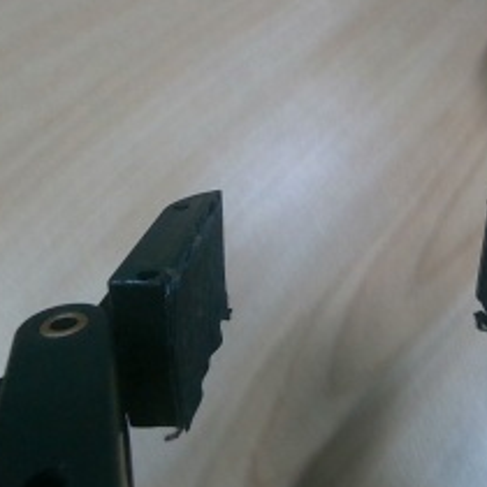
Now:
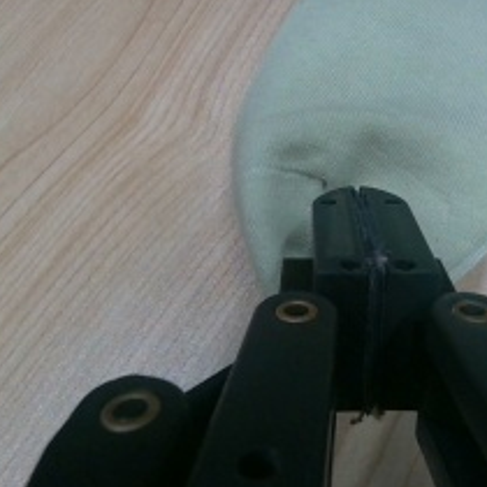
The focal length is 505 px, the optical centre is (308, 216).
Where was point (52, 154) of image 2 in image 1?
out of view
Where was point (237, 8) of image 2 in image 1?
out of view
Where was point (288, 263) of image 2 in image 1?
on the gripper
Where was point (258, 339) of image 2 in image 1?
on the gripper
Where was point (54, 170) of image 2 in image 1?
out of view
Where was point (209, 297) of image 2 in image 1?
out of view
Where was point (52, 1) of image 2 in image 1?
out of view
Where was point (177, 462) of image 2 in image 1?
on the gripper
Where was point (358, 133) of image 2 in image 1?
out of view
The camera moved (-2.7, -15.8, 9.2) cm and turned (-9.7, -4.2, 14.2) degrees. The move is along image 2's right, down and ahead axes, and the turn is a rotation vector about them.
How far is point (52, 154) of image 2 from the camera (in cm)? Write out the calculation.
Same point in image 1: out of view, so can't triangulate
Depth by eye ≈ 13.5 cm
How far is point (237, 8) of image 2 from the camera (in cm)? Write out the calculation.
Same point in image 1: out of view, so can't triangulate
Depth by eye ≈ 14.9 cm
